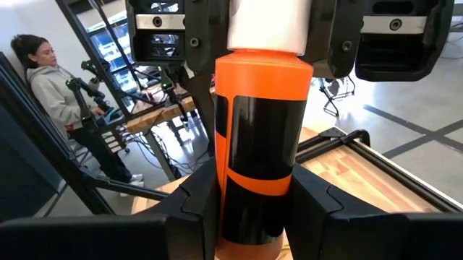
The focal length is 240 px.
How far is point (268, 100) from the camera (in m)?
0.07
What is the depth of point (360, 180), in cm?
59.3
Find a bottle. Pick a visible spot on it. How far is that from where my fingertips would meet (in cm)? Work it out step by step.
Where the fingertips would meet: at (253, 167), depth: about 10.9 cm
Bottle: at (262, 75), depth: about 6.7 cm
Forward = object depth - fingertip depth = 6.7 - 10.9 = -4.2 cm
Right of the fingertips: about -0.1 cm
Down from the fingertips: about -3.3 cm
Distance = sqrt(forward^2 + right^2 + down^2) = sqrt((-4.2)^2 + (-0.1)^2 + (-3.3)^2) = 5.3 cm
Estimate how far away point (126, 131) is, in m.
1.69
